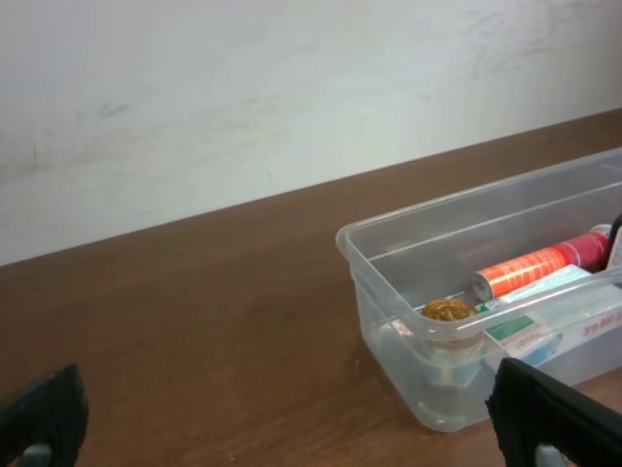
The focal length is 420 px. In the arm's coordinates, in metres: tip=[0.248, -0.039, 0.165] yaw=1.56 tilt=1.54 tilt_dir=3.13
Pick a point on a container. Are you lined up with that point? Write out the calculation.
Container: pixel (395, 305)
Where the gripper would land if lowered vertically: below the picture
Error right in the picture ≈ 0.050 m
Error up in the picture ≈ 0.125 m
Picture right, in the arm's axes = (cos(yaw), sin(yaw)) = (cos(1.56), sin(1.56)) = (0.011, 1.000)
Picture up, in the arm's axes = (-sin(yaw), cos(yaw)) = (-1.000, 0.011)
Move = error right × picture right + error up × picture up = 0.050 × (0.011, 1.000) + 0.125 × (-1.000, 0.011) = (-0.124, 0.051) m
Goal = tip + move = (0.248, -0.039) + (-0.124, 0.051) = (0.124, 0.012) m
Distance to move = √((-0.124)² + 0.051²) = 0.134 m
Lined up (within 0.02 m)? 0.134 ≥ 0.02, so no
